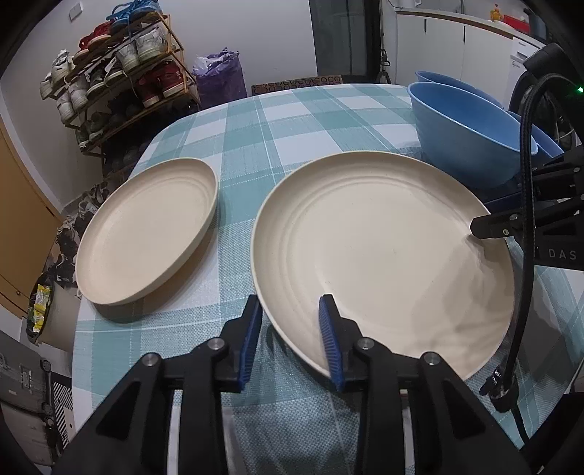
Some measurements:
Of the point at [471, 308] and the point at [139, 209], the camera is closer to the point at [471, 308].
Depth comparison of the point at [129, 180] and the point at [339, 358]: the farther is the point at [129, 180].
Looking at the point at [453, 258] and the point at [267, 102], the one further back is the point at [267, 102].
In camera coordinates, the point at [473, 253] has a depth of 13.5 cm.
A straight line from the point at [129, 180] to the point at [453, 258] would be 36.9 cm long.
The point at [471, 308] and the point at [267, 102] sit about 47.1 cm from each other.
